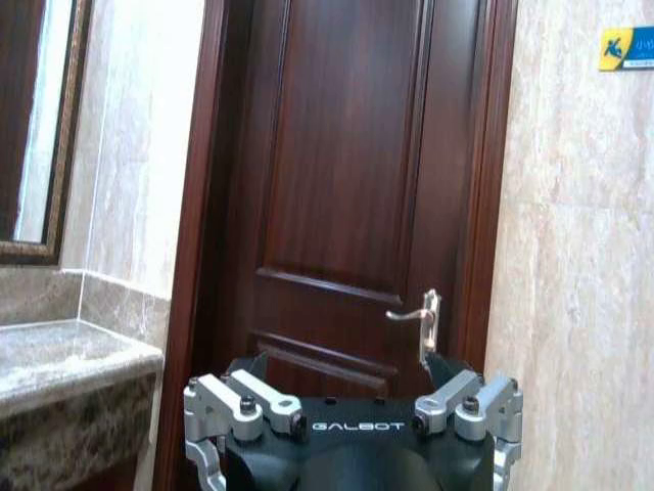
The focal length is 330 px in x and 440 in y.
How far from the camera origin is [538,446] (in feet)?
2.132

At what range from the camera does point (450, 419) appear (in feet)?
0.453

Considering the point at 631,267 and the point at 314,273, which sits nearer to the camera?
the point at 631,267

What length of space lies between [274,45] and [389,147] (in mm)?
443

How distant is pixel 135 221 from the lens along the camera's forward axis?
102.0 centimetres

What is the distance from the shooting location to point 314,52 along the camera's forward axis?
97.3 centimetres

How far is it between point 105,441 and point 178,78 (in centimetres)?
78.1

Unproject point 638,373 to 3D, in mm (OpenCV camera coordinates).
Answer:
(559, 172, 608)

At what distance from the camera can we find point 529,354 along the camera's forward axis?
2.184ft

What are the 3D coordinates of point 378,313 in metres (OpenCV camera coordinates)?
(0.122, 0.125, 0.865)

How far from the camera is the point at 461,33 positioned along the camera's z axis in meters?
0.834

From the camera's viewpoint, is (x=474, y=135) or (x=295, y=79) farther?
(x=295, y=79)

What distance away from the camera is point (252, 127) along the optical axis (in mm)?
1021

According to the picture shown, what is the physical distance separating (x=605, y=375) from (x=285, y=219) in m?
0.771

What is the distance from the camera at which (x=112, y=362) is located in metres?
0.812

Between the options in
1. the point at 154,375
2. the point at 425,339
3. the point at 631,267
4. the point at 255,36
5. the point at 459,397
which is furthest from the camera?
the point at 255,36

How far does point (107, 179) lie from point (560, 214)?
4.111ft

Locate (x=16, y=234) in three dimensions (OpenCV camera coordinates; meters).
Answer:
(-1.098, -0.035, 1.160)

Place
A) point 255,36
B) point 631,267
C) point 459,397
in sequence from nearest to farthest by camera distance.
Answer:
point 459,397 → point 631,267 → point 255,36

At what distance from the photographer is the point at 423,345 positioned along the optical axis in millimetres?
802

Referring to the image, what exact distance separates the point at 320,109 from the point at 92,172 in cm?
76.1

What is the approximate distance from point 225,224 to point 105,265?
40.0 centimetres

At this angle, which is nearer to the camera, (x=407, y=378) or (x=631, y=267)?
(x=631, y=267)
